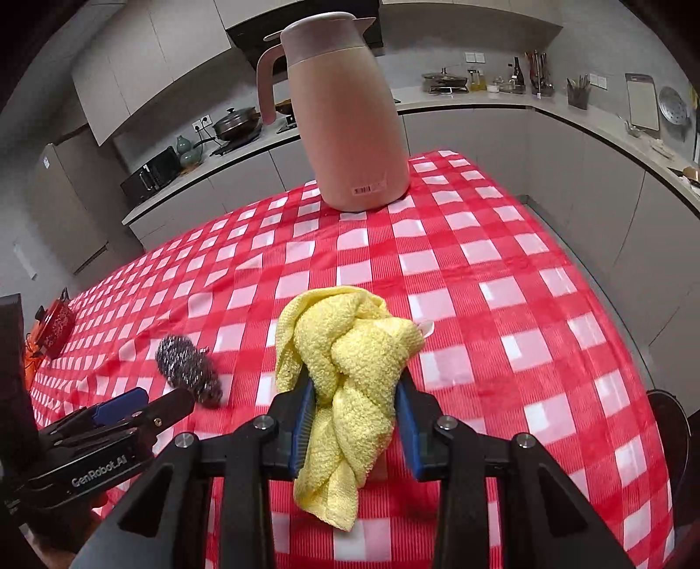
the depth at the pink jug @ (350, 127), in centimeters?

24.4 cm

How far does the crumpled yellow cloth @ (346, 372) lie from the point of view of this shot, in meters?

0.097 m

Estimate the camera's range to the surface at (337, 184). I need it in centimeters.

30.1 cm

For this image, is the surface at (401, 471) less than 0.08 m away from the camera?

no

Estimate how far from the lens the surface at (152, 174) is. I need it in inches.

51.4 in

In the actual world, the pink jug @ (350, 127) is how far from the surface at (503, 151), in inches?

64.8 in

